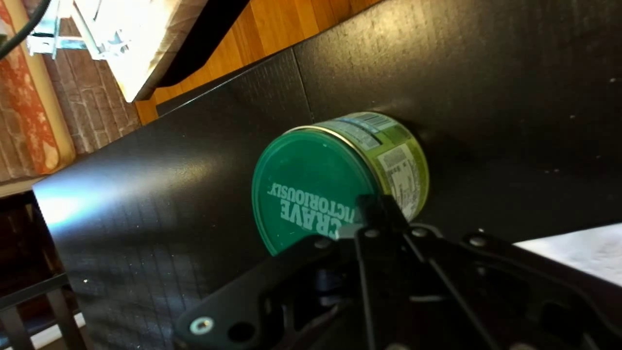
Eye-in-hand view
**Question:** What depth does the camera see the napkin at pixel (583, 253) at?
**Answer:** about 0.186 m

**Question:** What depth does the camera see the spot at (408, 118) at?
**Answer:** about 0.224 m

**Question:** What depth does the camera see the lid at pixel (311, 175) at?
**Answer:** about 0.196 m

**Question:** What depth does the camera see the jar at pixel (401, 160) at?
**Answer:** about 0.201 m

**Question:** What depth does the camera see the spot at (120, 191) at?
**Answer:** about 0.552 m

